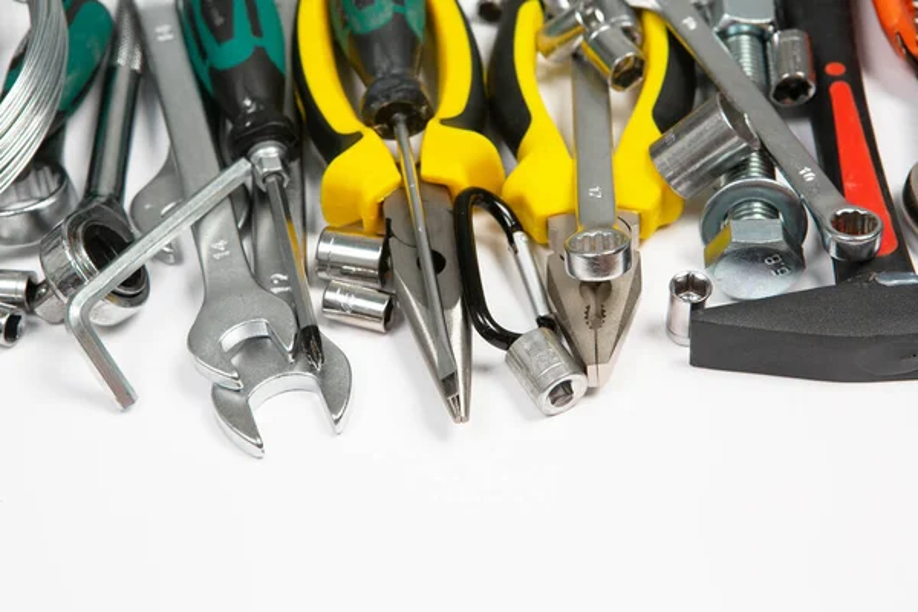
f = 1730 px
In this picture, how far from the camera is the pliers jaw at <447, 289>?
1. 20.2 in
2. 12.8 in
1
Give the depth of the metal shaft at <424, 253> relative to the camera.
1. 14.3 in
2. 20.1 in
2
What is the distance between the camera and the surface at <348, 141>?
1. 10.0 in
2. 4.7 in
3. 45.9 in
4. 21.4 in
4
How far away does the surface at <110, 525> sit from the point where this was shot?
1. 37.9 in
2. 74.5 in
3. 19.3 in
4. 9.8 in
3
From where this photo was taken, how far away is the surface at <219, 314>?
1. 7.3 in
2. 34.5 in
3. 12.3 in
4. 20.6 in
4
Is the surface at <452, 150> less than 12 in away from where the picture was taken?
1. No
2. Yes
1
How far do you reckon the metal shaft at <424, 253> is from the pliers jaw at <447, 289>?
0.5 in
